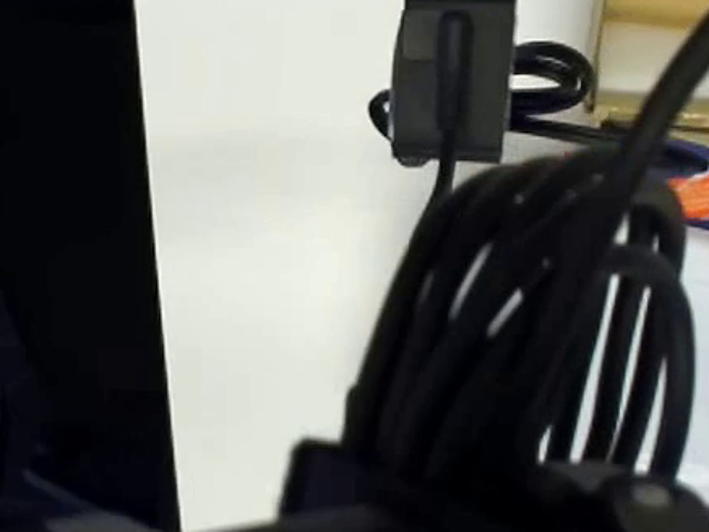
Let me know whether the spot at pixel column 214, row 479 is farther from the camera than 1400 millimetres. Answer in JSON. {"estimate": false}
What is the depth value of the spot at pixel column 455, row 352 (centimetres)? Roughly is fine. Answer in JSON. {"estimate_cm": 17}
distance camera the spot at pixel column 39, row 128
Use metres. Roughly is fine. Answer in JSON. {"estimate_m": 1.06}
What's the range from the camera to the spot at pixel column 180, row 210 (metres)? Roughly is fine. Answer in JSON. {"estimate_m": 0.76}
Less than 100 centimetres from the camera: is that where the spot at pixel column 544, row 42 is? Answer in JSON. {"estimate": true}
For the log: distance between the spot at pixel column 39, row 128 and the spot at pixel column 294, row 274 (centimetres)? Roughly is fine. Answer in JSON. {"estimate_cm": 40}
